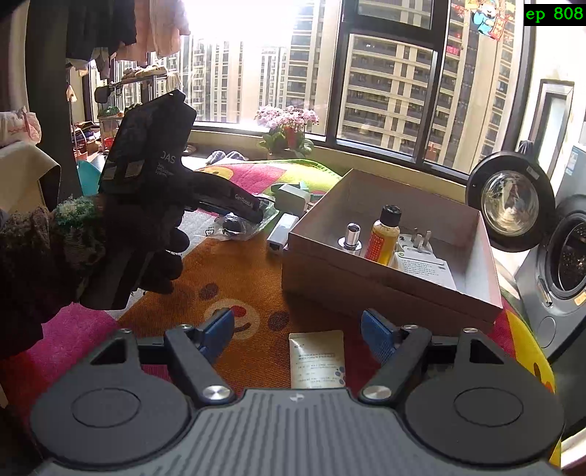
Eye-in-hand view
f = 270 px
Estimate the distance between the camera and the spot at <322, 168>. I'd estimate 0.534 meters.
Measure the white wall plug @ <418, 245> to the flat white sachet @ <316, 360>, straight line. My estimate is 0.196 meters.
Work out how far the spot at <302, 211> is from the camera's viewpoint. It's roughly 0.378 meters from the lens.
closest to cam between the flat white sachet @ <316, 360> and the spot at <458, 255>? The flat white sachet @ <316, 360>, by the look of it.
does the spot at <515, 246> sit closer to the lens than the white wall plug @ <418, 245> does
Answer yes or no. no
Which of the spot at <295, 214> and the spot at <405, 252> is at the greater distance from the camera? The more distant is the spot at <295, 214>.
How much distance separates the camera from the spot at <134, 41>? The depth is 1.200 meters.
